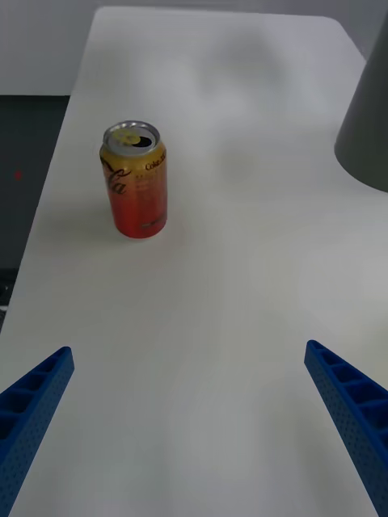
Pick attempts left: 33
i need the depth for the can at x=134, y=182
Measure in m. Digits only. 0.306
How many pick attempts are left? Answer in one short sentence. There are 33 pick attempts left.
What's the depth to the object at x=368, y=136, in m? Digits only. 0.431
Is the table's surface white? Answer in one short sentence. Yes, the table's surface is white.
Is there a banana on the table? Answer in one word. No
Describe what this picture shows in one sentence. A red and gold soda can stands on a white table, with blue gripper fingers at the lower corners and part of a gray object at the right edge.
